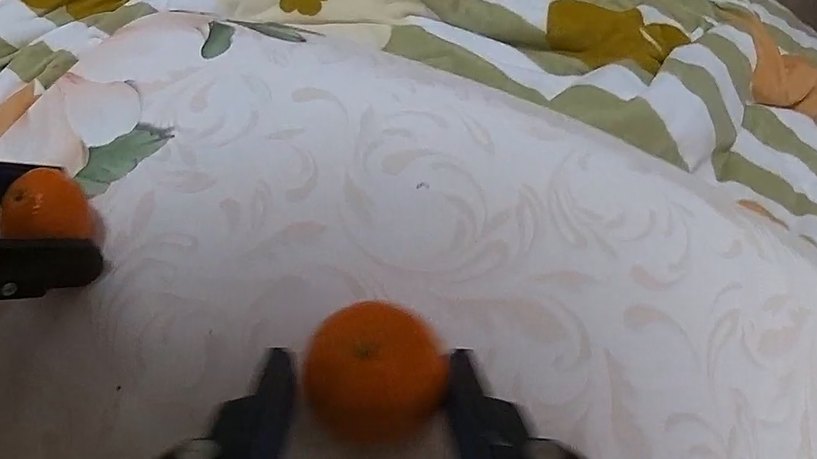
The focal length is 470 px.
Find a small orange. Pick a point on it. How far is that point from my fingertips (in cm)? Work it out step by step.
Where the fingertips would meet: at (369, 375), depth ≈ 12.9 cm
Small orange: at (374, 377), depth ≈ 10.0 cm
Forward = object depth - fingertip depth = 10.0 - 12.9 = -2.9 cm
Right of the fingertips ≈ 0.1 cm
Down from the fingertips ≈ -0.8 cm
Straight-line distance = √(forward² + right² + down²) = √((-2.9)² + 0.1² + (-0.8)²) = 3.0 cm
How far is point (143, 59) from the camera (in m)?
0.212
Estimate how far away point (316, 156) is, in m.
0.170
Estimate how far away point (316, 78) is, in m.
0.193
